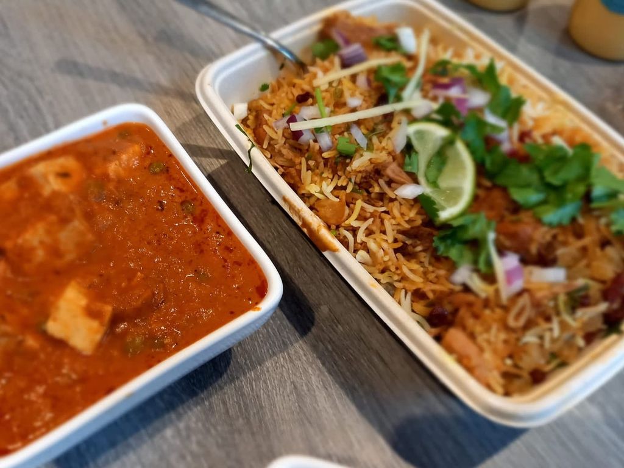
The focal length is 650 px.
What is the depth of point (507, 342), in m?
0.29
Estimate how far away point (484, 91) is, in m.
0.34
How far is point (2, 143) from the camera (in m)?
0.38
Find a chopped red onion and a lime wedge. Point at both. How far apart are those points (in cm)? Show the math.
Chopped red onion: pixel (512, 273), depth ~ 28.8 cm
Lime wedge: pixel (451, 173), depth ~ 31.3 cm
Gap in the image plane ~ 5.2 cm
Depth gap = 31.3 - 28.8 = 2.5 cm
Straight-line distance = sqrt(gap in the image plane**2 + depth gap**2) = sqrt(5.2**2 + 2.5**2) = 5.8 cm
